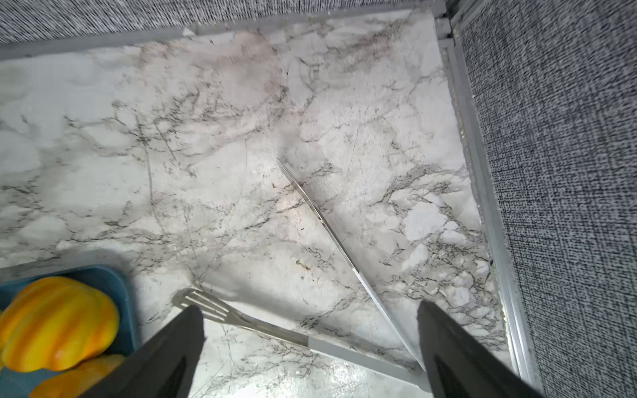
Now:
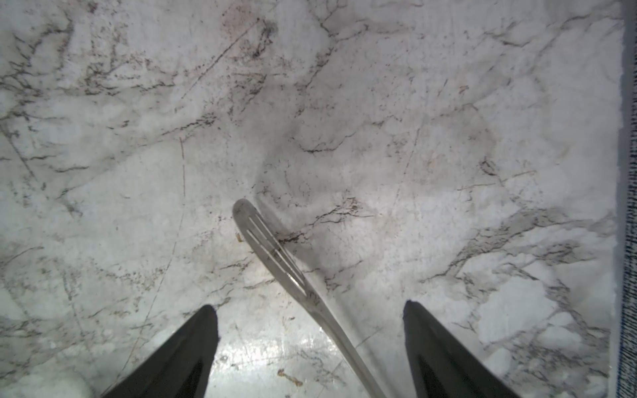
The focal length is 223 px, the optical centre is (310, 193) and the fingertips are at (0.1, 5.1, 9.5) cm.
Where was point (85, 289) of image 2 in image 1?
[194, 215]
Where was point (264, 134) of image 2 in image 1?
[284, 135]
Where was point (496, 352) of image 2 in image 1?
[418, 246]
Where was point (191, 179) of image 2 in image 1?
[249, 157]
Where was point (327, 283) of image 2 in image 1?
[320, 208]
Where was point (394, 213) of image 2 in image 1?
[351, 170]
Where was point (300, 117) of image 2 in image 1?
[301, 126]
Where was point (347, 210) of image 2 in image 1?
[326, 169]
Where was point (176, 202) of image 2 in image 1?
[242, 168]
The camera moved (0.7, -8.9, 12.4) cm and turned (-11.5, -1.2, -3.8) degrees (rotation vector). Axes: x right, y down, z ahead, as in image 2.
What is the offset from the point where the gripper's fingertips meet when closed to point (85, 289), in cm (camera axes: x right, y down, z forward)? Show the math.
Match in image 1: (194, 215)
Lens distortion: small
Corrected for the turn = (194, 215) rotated by (11.5, 1.2, 3.8) degrees = (200, 163)
Shift in y = 163 - 289 = -126 px
Pixels from centre = 163 - 193 = -30 px
Depth = (focal length * move down - pixels from centre * move ahead) / shift = (223 * (-8.9) - (-30) * 12.4) / (-126) = (-1984.7 - (-372)) / (-126) = -1612.7 / (-126) = 12.8 cm
Right of the camera: about -12.9 cm
Down from the camera: about 5.2 cm
From the fingertips = (right, down, depth) - fingertips = (-12.9, 5.2, 12.8) - (0.1, 5.1, 9.5) = (-13.0, 0.1, 3.3) cm
Between the fingers? no
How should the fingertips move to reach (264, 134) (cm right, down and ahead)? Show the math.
Match in image 1: (284, 135)
Lens distortion: small, but non-square pixels can throw off triangulation
Depth by eye: about 12.9 cm
Right of the camera: about -2.6 cm
Down from the camera: about -3.2 cm
From the fingertips = (right, down, depth) - fingertips = (-2.6, -3.2, 12.9) - (0.1, 5.1, 9.5) = (-2.7, -8.3, 3.4) cm
Between the fingers? no
